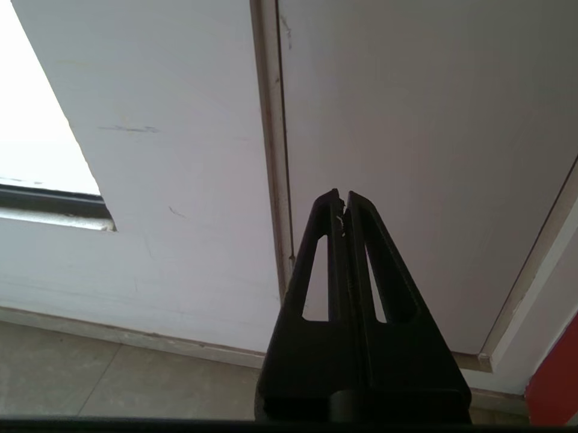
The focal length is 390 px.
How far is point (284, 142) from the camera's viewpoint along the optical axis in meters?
0.740

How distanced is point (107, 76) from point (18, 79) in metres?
0.270

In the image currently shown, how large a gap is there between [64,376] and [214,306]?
1.890ft

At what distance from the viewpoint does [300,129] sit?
715 mm

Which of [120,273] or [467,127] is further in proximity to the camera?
[120,273]

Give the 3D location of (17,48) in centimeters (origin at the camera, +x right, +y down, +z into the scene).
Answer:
(-51.6, -32.1, 78.2)

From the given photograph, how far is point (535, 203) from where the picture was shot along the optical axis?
2.279 ft

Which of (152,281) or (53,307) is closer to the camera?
(152,281)

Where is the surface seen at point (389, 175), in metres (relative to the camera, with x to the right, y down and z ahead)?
(0.189, -0.076, 0.731)

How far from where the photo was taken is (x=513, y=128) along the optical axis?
0.621 metres

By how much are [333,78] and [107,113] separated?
425 millimetres

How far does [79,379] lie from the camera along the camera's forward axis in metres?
1.238

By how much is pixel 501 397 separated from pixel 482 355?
15.9 centimetres

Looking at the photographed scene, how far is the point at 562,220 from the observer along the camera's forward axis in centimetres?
69.8

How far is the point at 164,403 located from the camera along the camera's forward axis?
116.9 cm

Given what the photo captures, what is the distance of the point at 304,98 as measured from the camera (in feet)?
2.217

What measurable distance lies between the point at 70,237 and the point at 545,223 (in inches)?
42.72

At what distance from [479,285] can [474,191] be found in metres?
0.260

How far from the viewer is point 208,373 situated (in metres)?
1.228

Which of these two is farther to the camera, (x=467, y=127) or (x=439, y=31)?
(x=467, y=127)

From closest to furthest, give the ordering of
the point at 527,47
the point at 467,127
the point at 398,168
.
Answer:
the point at 527,47
the point at 467,127
the point at 398,168

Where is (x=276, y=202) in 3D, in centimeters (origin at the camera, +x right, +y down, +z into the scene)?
(-2.4, -2.8, 82.3)

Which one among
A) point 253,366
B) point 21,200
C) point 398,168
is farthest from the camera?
point 253,366
